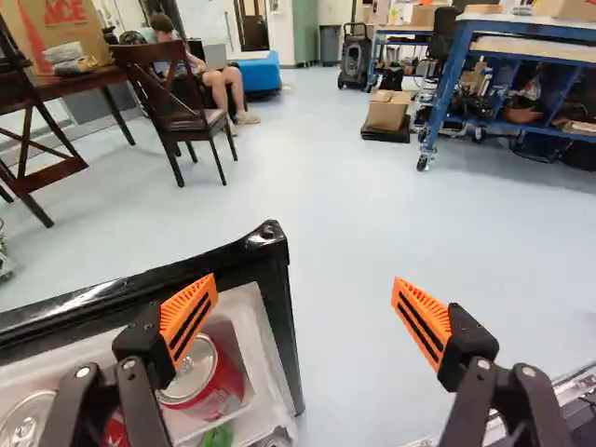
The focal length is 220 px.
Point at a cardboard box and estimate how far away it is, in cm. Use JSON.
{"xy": [387, 107], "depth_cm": 231.6}
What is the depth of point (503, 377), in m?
0.102
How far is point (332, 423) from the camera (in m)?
0.703
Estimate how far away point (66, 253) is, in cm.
126.0
